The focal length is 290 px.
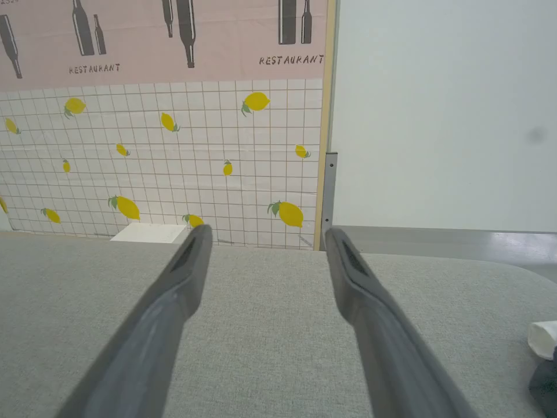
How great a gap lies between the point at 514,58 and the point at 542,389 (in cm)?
99.6

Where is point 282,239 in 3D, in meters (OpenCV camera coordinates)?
(0.013, 0.106, 0.991)

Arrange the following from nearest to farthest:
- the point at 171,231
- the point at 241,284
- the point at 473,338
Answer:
the point at 473,338
the point at 241,284
the point at 171,231

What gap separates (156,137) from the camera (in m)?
0.890

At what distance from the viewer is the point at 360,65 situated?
0.906m

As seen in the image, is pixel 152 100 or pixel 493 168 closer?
pixel 152 100

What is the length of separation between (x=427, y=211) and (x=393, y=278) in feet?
2.610

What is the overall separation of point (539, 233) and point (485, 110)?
0.521 meters

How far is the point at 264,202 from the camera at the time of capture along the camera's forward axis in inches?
37.17

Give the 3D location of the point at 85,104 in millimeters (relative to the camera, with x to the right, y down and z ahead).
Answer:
(-617, -336, 865)

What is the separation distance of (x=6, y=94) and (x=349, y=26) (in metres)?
1.139

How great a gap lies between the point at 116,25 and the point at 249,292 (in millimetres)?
865

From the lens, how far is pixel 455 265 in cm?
43.1

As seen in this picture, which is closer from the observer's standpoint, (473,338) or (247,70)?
(473,338)

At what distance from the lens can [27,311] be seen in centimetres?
30.9

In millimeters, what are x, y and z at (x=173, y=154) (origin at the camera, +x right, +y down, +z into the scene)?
(-339, -178, 907)

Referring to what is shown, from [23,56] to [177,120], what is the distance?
21.11 inches

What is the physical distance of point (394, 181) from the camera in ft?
3.430

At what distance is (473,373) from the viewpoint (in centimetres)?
25.8

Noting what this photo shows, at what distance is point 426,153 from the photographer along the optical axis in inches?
39.28

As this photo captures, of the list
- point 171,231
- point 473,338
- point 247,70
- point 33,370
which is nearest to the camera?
point 33,370

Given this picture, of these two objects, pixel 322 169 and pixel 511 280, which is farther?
pixel 322 169

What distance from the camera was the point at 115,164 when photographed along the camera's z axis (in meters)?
0.940
